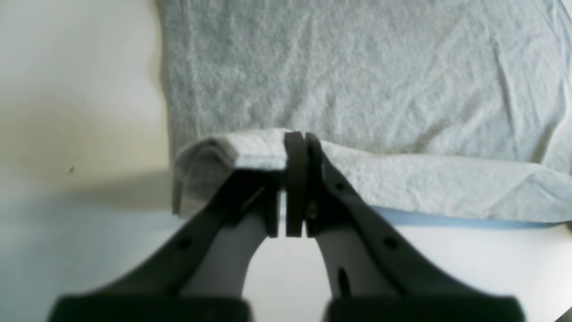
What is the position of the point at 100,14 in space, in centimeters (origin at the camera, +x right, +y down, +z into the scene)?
(-15.0, -11.8, 18.9)

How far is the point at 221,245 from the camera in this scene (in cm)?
6.9

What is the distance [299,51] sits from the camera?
0.23 meters

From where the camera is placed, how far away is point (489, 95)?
11.43 inches

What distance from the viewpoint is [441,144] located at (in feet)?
0.84

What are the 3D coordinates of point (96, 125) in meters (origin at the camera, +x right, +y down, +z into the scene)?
(-0.141, -0.028, 0.175)

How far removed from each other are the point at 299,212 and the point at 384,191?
0.443 feet

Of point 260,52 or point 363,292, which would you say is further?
point 260,52

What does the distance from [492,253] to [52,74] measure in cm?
41.4

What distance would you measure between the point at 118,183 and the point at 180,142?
0.05 metres

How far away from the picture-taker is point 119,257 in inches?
6.43

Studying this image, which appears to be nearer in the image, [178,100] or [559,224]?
[178,100]

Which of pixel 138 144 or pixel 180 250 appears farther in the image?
pixel 138 144

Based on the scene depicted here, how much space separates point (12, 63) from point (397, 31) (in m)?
0.34

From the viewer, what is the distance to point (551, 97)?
1.056 ft

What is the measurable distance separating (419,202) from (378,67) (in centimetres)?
14.2

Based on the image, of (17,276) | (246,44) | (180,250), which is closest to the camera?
(180,250)

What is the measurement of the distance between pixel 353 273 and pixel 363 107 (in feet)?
0.64

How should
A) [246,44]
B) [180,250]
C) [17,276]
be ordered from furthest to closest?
[246,44]
[17,276]
[180,250]

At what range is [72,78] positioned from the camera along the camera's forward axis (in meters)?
0.18

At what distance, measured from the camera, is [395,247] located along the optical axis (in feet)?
0.21

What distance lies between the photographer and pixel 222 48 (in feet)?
0.69

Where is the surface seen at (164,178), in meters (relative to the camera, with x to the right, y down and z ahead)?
(-0.094, 0.011, 0.180)
